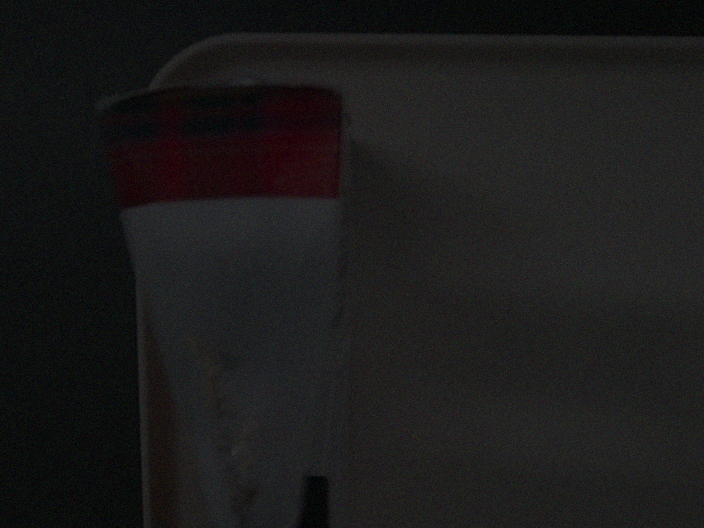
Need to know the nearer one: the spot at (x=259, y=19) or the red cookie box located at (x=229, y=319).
The red cookie box located at (x=229, y=319)
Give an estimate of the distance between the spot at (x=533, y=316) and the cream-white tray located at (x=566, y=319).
1.1 centimeters
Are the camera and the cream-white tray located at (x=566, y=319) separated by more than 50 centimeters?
No
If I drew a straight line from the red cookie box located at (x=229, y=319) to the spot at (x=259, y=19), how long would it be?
12.2 centimeters
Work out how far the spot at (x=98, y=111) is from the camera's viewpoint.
19.9 centimeters
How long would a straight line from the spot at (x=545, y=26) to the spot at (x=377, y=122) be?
5.9 centimeters
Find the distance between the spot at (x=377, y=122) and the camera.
20.0 centimeters
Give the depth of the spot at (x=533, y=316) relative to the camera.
20.4 centimeters
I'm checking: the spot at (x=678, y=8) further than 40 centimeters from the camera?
No
